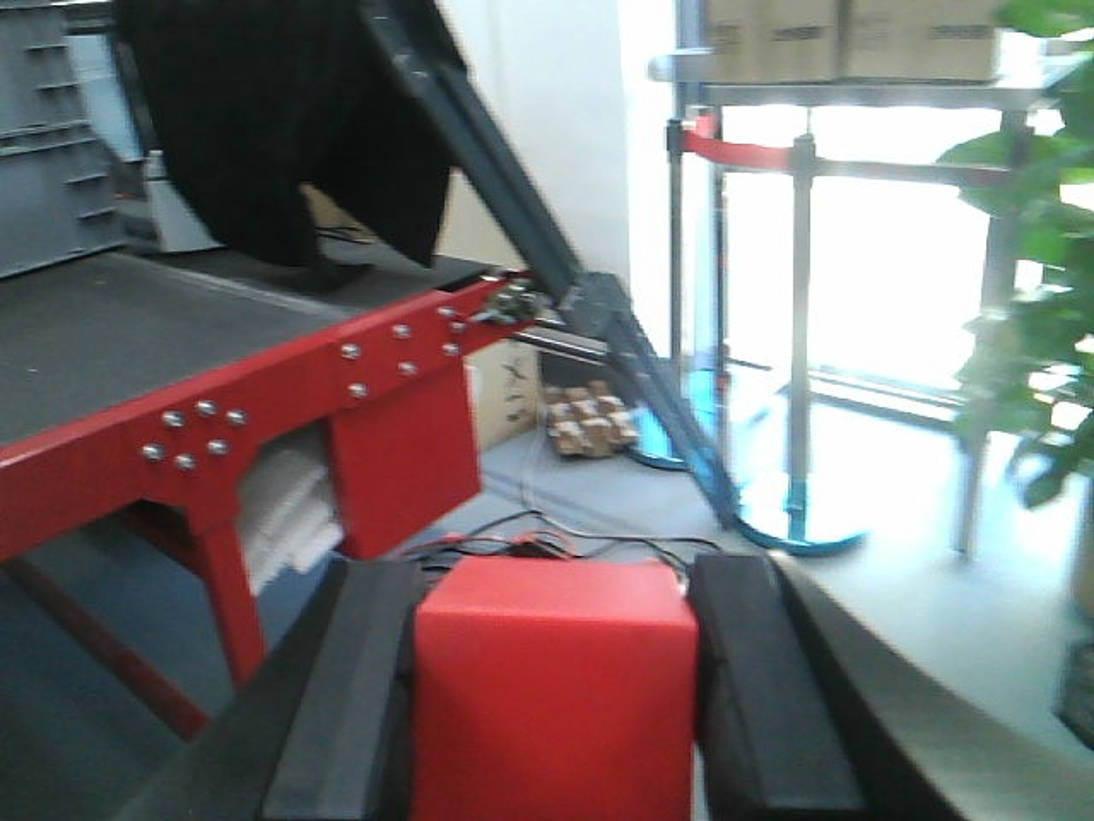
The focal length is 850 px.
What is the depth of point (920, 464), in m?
2.085
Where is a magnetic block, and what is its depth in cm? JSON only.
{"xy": [556, 666], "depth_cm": 9.5}
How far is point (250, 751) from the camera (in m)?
0.075
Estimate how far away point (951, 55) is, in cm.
142.8
